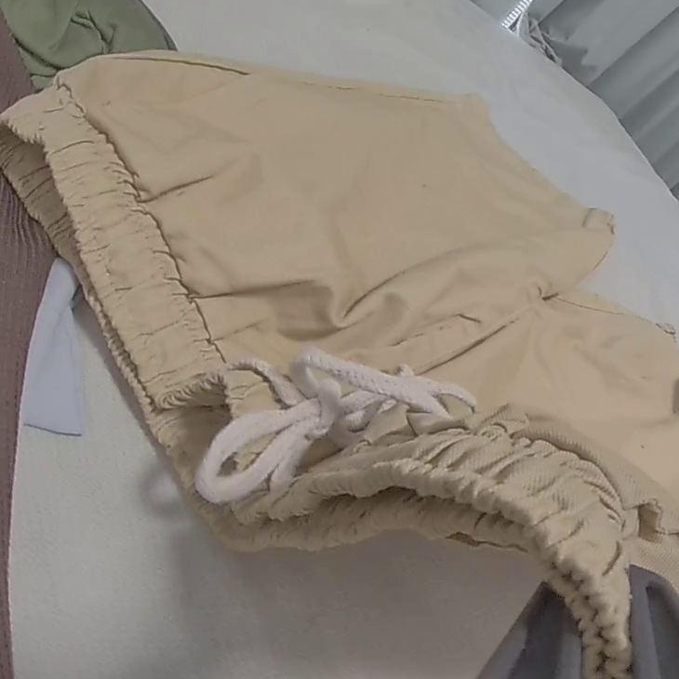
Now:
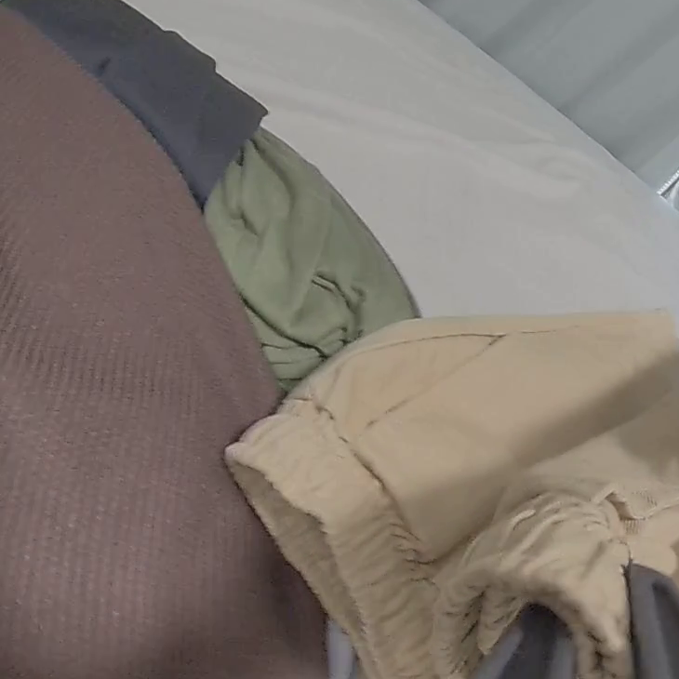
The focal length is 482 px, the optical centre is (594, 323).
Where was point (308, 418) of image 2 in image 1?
[50, 92]
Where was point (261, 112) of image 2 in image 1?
out of view
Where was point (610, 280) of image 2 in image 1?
[418, 70]
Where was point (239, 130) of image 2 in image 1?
out of view
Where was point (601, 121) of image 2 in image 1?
out of view
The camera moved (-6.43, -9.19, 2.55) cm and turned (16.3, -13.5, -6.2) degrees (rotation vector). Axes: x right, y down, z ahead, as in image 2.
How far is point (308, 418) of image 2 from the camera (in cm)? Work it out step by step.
Match in image 1: (50, 92)
Lens distortion: too large to triangulate
Depth ≈ 13.8 cm
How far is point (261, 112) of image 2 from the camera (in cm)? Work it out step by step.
Match in image 1: out of view, so can't triangulate
Depth ≈ 21.2 cm
